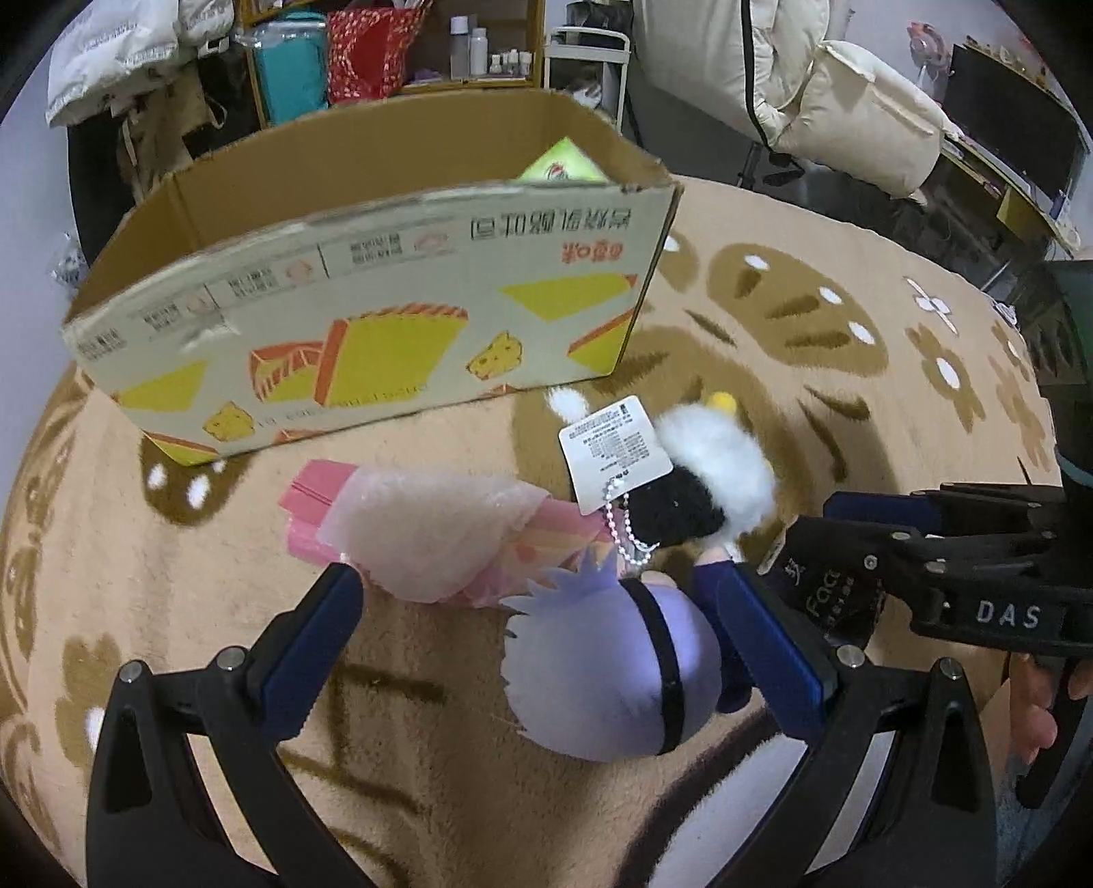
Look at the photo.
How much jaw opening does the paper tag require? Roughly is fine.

4 centimeters.

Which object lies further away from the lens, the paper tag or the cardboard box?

The paper tag.

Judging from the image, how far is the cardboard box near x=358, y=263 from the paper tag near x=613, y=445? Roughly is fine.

12 centimeters.

